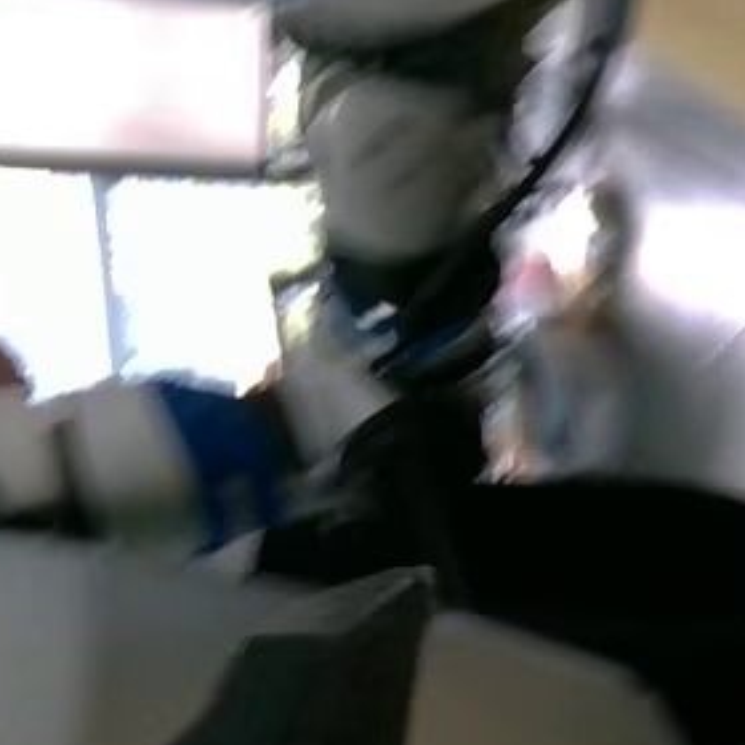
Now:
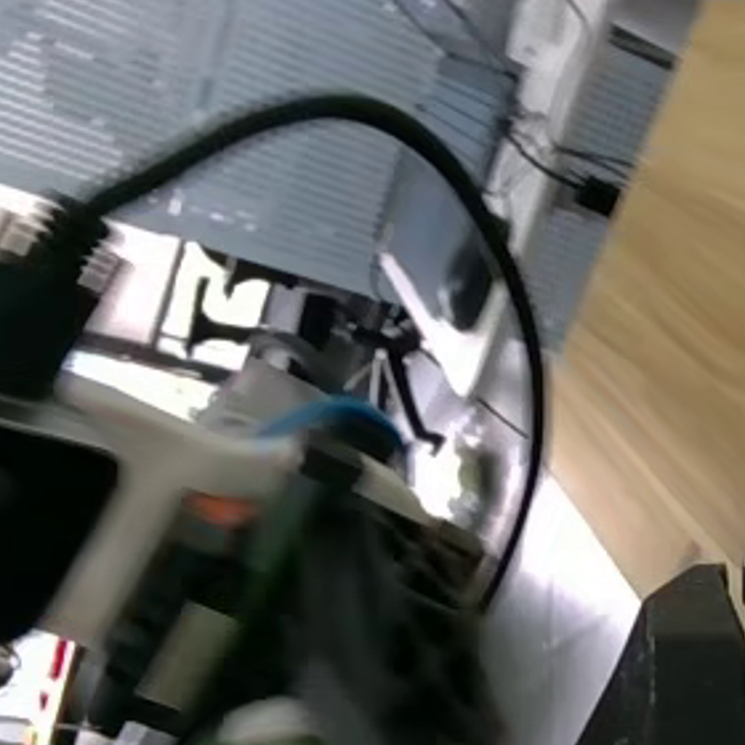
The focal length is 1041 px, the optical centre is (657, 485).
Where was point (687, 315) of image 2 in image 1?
out of view
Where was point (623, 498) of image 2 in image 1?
out of view
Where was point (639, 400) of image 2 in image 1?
out of view
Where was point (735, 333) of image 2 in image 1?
out of view
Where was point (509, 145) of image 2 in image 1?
out of view
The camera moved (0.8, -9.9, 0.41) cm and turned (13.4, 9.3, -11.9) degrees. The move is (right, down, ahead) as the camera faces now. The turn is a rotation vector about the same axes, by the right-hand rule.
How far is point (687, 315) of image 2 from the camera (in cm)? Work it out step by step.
Same point in image 1: out of view, so can't triangulate
Depth by eye ≈ 55.4 cm
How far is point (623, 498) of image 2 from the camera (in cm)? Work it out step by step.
Same point in image 1: out of view, so can't triangulate
Depth by eye ≈ 56.8 cm
